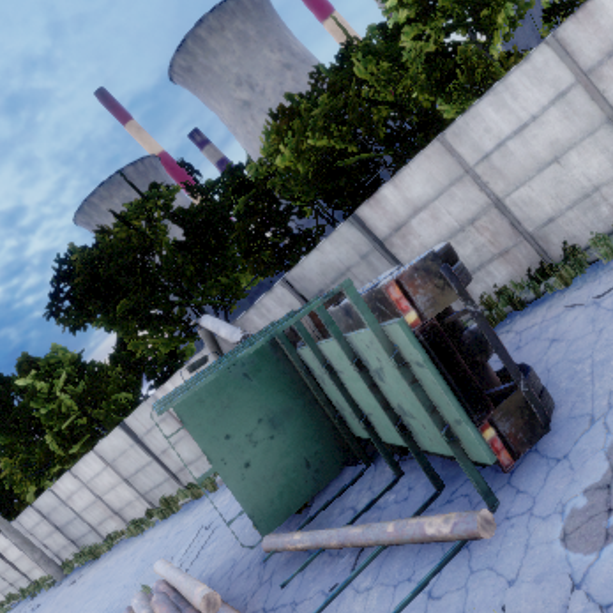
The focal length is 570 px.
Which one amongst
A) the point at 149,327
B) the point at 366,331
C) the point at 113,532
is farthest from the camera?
the point at 113,532

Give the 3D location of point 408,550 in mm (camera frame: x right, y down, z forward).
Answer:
(1431, 3284, 7778)

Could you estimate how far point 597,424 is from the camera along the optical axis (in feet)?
21.3

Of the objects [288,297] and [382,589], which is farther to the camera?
[288,297]

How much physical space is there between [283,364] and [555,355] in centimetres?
546

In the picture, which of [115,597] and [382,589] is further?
[115,597]

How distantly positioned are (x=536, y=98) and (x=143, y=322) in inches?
665

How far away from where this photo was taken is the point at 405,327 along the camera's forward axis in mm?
6403

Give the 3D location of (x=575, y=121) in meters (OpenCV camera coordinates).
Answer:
(4.95, -3.42, 9.61)

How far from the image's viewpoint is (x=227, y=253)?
72.9 feet

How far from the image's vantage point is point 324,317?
8.14m

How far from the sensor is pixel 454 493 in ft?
26.0

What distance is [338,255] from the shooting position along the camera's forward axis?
13748mm

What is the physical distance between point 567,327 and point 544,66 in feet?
15.4

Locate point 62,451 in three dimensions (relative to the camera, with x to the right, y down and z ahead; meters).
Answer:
(-10.79, 6.45, 28.13)

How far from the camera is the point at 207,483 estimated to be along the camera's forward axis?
19895mm

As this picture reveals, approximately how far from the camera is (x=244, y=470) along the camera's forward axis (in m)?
11.4

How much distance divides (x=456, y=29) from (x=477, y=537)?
393 inches

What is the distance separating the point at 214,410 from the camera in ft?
37.4

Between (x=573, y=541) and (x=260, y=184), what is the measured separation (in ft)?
60.1

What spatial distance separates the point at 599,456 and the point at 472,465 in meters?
1.50

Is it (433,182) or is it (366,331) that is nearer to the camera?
(366,331)

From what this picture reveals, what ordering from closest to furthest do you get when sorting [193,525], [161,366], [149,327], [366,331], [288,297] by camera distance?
[366,331] < [288,297] < [193,525] < [149,327] < [161,366]
